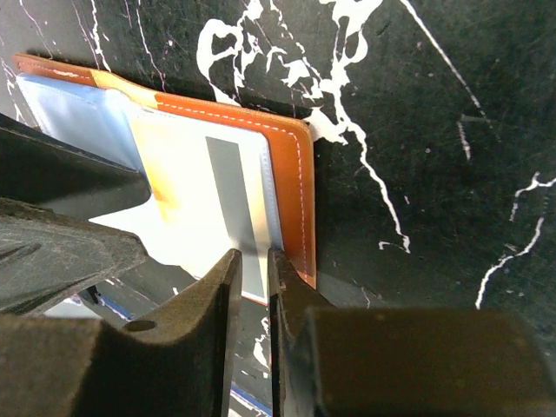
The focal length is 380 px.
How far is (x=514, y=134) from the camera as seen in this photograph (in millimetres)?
82

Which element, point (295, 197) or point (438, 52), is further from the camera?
point (295, 197)

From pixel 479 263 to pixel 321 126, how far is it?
5.9 centimetres

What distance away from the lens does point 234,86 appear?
0.116 meters

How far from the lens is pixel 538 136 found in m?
0.079

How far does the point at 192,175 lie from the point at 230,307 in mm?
57

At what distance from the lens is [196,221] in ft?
0.524

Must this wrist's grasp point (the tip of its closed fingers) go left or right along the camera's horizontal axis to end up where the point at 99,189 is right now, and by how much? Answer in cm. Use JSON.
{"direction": "left", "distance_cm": 6.6}

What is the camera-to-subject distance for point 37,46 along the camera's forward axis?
164mm

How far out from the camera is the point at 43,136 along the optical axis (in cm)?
15.1

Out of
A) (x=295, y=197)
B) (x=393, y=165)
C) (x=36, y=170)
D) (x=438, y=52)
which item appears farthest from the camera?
(x=36, y=170)

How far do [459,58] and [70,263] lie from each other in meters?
0.134

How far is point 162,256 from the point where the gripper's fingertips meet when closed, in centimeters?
7.2

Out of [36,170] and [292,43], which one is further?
[36,170]

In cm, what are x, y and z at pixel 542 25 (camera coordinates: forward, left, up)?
(6.9, -4.8, 3.3)

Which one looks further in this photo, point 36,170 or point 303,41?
point 36,170

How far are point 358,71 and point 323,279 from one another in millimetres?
85

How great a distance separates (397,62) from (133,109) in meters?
0.096

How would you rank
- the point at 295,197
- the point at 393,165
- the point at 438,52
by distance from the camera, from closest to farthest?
the point at 438,52
the point at 393,165
the point at 295,197

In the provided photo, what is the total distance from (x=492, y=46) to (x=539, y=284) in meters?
0.064

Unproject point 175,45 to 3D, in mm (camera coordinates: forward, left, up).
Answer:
(120, 33, 52)

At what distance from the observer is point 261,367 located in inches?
9.67

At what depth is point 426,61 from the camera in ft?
0.271

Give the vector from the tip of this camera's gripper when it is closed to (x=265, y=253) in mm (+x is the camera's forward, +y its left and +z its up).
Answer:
(1, -5, 1)

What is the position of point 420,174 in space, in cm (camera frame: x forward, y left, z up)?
(10.0, -3.7, 0.9)

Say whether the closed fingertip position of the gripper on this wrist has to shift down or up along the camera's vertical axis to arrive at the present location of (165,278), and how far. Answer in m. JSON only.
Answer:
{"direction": "down", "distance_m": 0.027}

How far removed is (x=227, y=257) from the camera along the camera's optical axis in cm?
13.1
